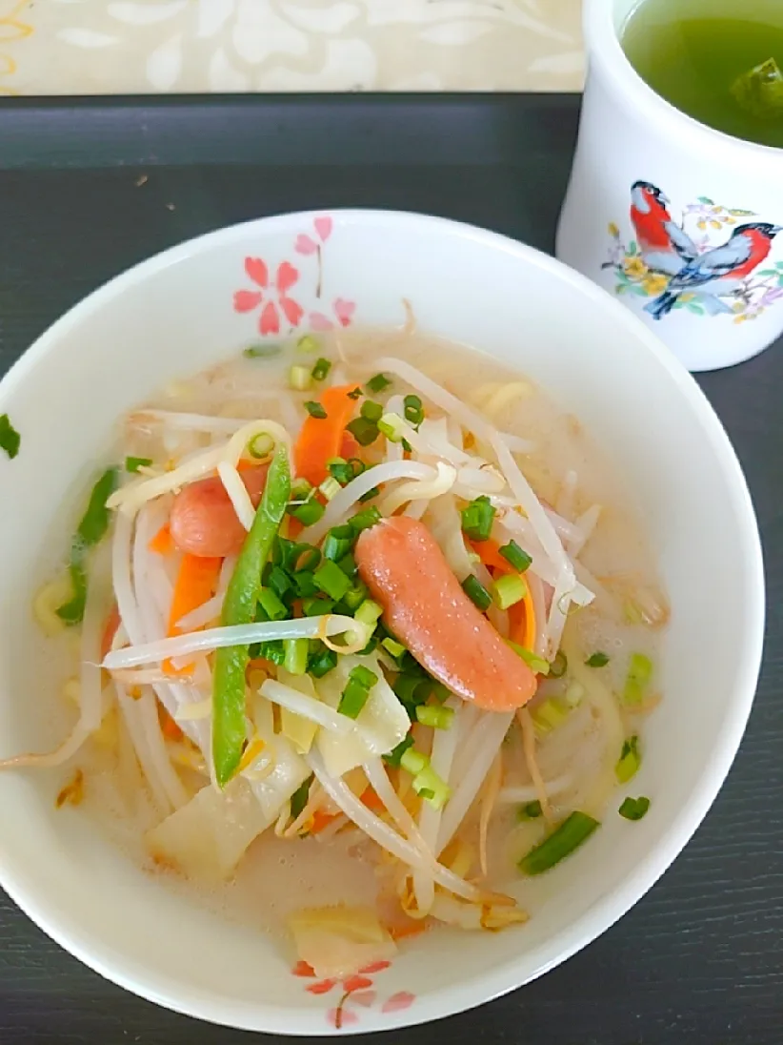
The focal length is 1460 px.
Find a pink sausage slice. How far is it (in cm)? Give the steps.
Location: (438, 616)
Opposite edges: (370, 530), (513, 707)
Size in the image = sqrt((513 - 370)**2 + (707 - 530)**2) = 228 px
True size ~ 5.5 cm
Distance = focal length * true size / size in the image = 1460 * 5.5 / 228 = 35.2 cm
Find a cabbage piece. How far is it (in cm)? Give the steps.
Location: (369, 722)
Opposite edges: (352, 768), (369, 656)
Size in the image = sqrt((369 - 352)**2 + (768 - 656)**2) = 113 px
True size ~ 2.7 cm
Distance = focal length * true size / size in the image = 1460 * 2.7 / 113 = 34.9 cm
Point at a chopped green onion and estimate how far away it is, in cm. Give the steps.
Location: (558, 844)
Opposite edges: (522, 872), (592, 817)
Size in the image = sqrt((592 - 522)**2 + (872 - 817)**2) = 89 px
True size ~ 2.2 cm
Distance = focal length * true size / size in the image = 1460 * 2.2 / 89 = 36.1 cm
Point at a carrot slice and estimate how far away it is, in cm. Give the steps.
Location: (191, 596)
Opposite edges: (167, 674), (202, 556)
Size in the image = sqrt((202 - 167)**2 + (674 - 556)**2) = 123 px
True size ~ 3.2 cm
Distance = focal length * true size / size in the image = 1460 * 3.2 / 123 = 38.0 cm
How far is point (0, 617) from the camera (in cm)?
37.2
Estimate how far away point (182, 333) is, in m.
0.41
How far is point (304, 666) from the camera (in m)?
0.35
